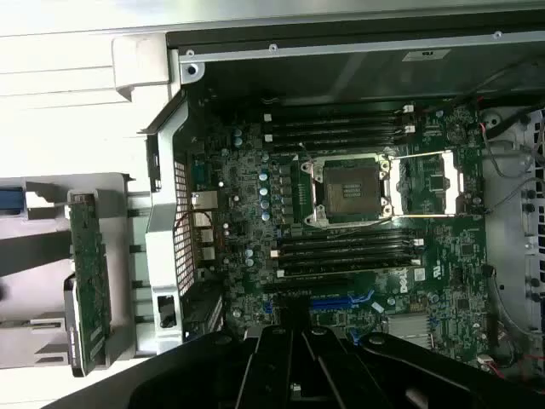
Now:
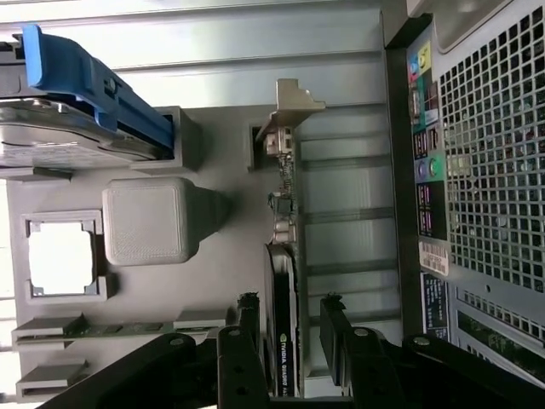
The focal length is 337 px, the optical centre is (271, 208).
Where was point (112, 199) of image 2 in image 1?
out of view
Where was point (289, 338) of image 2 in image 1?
[75, 329]
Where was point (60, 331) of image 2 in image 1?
out of view
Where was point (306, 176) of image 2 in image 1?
[131, 220]
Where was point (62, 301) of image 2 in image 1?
out of view
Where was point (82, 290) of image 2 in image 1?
out of view
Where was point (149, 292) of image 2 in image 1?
[23, 299]
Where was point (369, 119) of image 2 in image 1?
hidden
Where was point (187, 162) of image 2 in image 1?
[36, 215]
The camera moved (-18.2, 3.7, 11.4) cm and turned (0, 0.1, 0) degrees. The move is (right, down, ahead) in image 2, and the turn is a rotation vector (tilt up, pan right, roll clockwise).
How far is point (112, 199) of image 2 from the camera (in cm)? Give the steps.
In image 1: out of view, so can't triangulate
Estimated depth ≈ 10.8 cm
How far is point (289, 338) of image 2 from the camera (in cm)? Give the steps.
In image 1: (75, 329)
Lens distortion: small
Without the rotation = (75, 329) rotated by (0, -0.1, 0) degrees = (74, 329)
Parallax in x = 74 − 289 = -215 px
Pixels from centre = 74 − 271 = -197 px
Depth = (focal length × move right − pixels from centre × move ahead) ÷ parallax = (337 × (-18.2) − (-197) × 11.4) ÷ (-215) = (-6133.4 − (-2245.8)) ÷ (-215) = -3887.6 ÷ (-215) = 18.1 cm
